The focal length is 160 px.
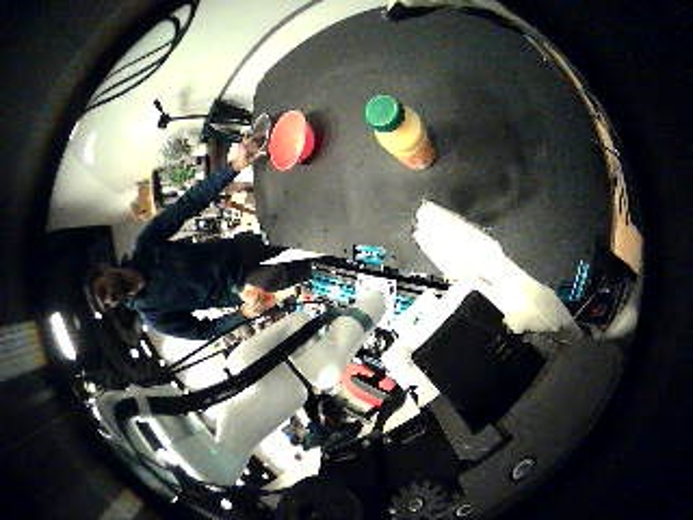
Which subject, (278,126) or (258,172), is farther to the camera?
(258,172)

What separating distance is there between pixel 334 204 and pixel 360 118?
0.247m

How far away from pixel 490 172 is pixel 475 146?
2.29 inches

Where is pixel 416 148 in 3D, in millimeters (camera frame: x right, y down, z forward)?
(99, -150, 198)

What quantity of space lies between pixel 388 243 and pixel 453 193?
0.186 m

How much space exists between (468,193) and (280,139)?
0.559 m

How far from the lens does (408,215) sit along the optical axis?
355mm

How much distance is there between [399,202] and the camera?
359 mm

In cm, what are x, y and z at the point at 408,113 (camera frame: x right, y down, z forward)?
(7.5, -17.1, 15.5)

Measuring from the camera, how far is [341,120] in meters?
0.379

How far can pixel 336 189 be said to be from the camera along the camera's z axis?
0.453 m

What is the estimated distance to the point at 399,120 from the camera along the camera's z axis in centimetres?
14.5

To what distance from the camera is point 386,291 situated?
53.8 cm

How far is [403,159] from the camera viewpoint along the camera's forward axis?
0.235 meters

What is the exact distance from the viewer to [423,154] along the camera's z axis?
0.743ft

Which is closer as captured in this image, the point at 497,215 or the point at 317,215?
the point at 497,215

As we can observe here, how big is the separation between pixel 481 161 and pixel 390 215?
22.9 centimetres

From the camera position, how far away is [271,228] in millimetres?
700

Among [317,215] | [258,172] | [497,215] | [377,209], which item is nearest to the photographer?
[497,215]

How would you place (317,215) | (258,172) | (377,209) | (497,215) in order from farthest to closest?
1. (258,172)
2. (317,215)
3. (377,209)
4. (497,215)

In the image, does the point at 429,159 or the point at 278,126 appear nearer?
the point at 429,159

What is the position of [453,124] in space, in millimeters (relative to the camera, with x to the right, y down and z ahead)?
(214, -262, 238)

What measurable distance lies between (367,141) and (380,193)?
0.137 m
